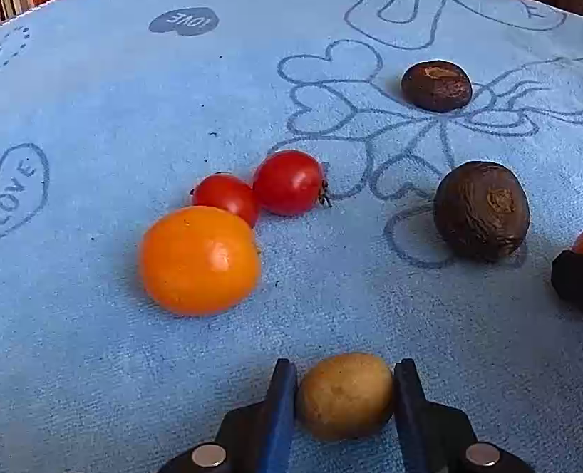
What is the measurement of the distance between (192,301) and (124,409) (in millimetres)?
43

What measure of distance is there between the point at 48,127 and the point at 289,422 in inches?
9.80

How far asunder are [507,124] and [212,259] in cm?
19.3

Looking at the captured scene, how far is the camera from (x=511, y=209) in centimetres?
15.5

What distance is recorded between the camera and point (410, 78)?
0.238 metres

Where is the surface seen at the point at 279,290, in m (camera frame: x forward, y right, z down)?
(0.159, -0.005, 0.019)

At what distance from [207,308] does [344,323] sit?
47 millimetres

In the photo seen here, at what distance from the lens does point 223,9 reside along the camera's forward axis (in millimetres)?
374

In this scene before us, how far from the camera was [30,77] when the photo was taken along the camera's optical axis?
0.314 m

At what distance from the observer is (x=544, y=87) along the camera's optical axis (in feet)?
0.861

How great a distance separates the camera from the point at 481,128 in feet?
0.746

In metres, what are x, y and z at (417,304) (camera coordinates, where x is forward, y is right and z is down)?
(0.150, 0.044, 0.024)

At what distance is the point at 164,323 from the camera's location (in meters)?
0.151

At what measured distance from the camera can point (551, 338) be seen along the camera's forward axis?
0.445 feet

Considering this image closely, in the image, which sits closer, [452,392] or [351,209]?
[452,392]

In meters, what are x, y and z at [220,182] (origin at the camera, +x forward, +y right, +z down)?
(0.170, -0.028, -0.021)

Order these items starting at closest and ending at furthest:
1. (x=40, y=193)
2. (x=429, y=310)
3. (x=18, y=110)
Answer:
(x=429, y=310) → (x=40, y=193) → (x=18, y=110)

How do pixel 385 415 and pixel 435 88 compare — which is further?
pixel 435 88

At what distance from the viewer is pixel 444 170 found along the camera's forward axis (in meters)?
0.200

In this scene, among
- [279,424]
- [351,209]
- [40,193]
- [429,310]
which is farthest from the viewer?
[40,193]

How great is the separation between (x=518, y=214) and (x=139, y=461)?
16.1cm

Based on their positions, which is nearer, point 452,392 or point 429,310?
point 452,392

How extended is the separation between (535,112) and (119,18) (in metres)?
0.381
